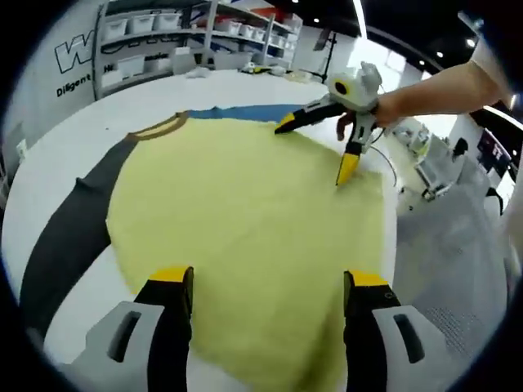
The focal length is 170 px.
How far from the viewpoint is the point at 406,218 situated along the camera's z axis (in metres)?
0.21

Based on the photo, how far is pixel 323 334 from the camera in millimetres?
101

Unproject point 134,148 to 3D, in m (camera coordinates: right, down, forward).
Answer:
(-0.210, -0.076, 0.214)

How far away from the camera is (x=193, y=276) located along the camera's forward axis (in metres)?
0.12

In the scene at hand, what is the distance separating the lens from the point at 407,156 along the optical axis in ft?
9.94

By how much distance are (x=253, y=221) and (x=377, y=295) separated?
0.13 meters

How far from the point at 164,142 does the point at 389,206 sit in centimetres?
38.0

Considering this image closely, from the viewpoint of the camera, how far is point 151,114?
1.042 ft

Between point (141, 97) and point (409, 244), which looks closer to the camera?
point (409, 244)

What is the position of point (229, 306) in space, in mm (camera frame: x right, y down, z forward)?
(-27, 84, 110)

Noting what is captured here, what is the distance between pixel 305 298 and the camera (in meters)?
0.12

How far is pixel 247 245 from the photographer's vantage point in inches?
5.93

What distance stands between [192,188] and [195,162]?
1.99 inches

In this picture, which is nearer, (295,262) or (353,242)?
(295,262)

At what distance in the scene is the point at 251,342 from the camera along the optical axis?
92 millimetres

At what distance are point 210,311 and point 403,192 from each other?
2.64 m

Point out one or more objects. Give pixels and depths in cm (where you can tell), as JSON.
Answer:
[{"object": "yellow garment", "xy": [245, 220], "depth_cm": 16.9}, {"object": "white table", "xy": [82, 138]}]

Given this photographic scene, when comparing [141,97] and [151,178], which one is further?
[141,97]
